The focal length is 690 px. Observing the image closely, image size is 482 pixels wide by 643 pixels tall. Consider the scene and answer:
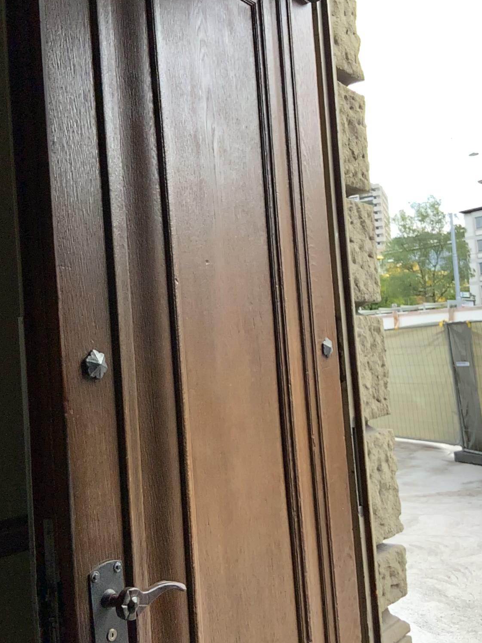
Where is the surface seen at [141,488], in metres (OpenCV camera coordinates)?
(-0.21, 0.36, 1.49)

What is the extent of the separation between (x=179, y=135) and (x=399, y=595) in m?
3.33

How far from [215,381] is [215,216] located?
1.40 feet

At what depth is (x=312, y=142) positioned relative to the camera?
2.24 meters

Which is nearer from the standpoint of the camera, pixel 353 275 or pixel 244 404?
pixel 244 404

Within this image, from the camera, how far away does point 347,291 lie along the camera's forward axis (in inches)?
103

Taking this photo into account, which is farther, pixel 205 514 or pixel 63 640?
pixel 205 514

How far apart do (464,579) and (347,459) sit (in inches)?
106

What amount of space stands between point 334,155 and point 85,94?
3.80 ft

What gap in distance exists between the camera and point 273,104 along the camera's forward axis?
2.07 meters

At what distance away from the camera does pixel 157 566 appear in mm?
1503

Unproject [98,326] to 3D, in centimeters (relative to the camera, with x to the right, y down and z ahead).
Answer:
(-29, 1, 144)

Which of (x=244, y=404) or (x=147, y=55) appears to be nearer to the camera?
(x=147, y=55)

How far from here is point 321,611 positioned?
2.02m

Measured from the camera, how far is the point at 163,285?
62.5 inches

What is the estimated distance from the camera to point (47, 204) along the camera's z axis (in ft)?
4.52

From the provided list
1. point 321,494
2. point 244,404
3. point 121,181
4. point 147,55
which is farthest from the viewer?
point 321,494

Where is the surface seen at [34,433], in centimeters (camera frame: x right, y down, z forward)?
(-41, 22, 137)

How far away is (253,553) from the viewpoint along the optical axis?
1801mm

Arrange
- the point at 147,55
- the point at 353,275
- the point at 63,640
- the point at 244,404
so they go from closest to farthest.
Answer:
the point at 63,640, the point at 147,55, the point at 244,404, the point at 353,275

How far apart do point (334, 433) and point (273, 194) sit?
0.76m

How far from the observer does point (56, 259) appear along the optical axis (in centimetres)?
138

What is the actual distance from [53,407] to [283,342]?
81 centimetres
